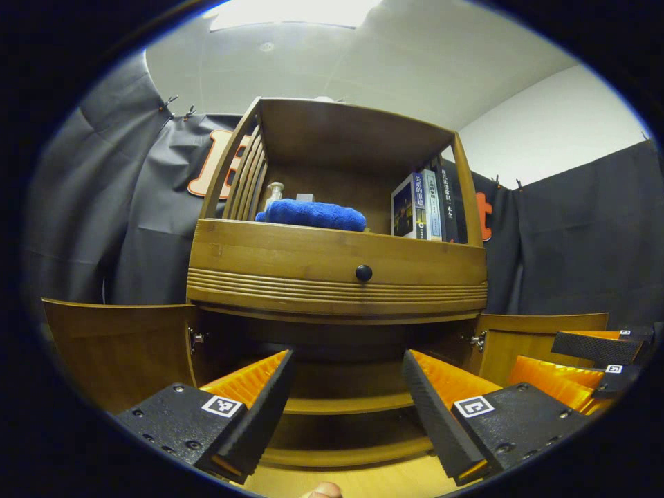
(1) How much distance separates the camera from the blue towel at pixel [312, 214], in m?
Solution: 0.368 metres
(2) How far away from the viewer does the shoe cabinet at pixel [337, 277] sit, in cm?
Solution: 32.1 centimetres
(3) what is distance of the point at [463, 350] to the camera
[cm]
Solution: 36.0 centimetres
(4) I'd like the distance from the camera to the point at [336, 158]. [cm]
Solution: 70.5 centimetres
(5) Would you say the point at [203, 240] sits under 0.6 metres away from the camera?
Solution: yes
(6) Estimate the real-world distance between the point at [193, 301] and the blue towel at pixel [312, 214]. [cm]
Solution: 25.5 centimetres
